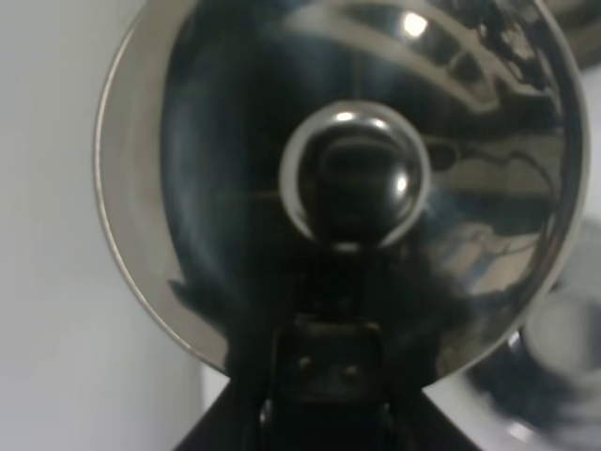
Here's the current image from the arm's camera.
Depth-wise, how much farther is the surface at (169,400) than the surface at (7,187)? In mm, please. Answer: The surface at (169,400) is 61 millimeters farther back.
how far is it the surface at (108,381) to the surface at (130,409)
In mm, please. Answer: About 26 millimeters, straight-line.
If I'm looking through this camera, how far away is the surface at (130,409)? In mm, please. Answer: Roughly 387 millimeters from the viewpoint.
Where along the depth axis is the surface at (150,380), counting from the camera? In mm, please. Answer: It's about 394 millimeters away.
